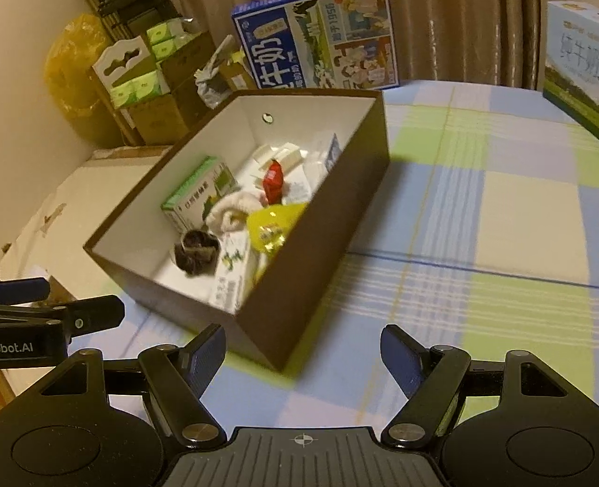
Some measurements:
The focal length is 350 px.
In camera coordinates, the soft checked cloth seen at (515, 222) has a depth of 37.4 centimetres.
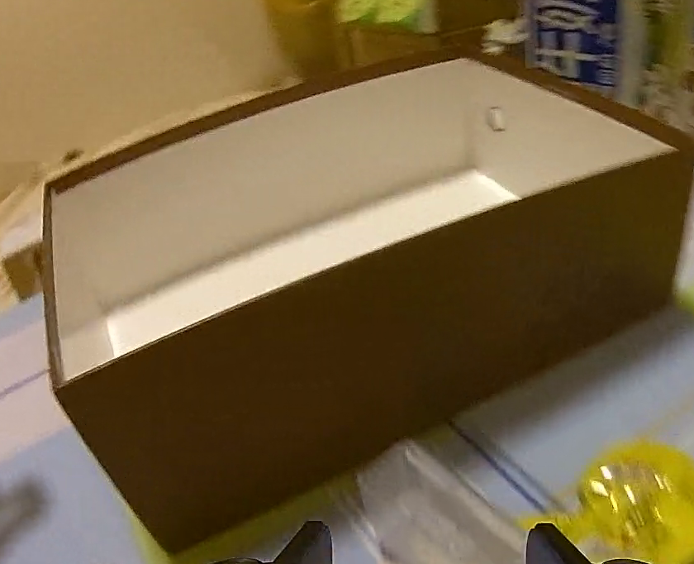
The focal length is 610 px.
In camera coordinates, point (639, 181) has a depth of 27.8 centimetres.
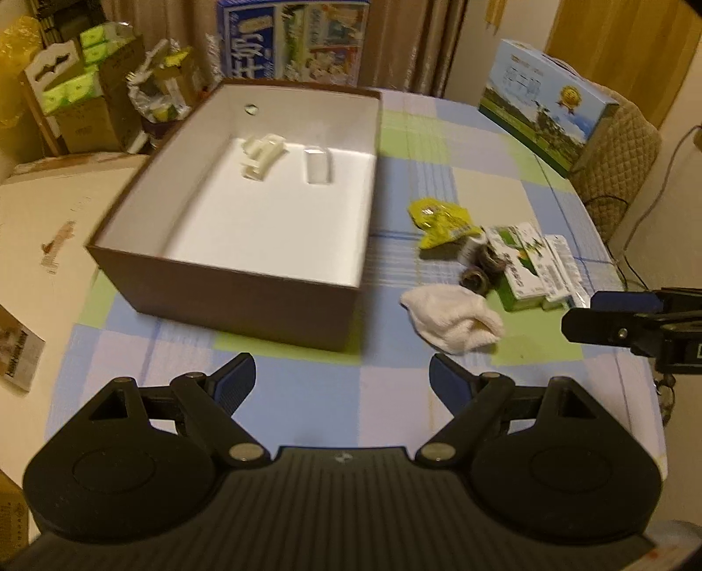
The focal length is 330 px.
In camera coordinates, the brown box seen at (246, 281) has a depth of 23.2 centimetres.
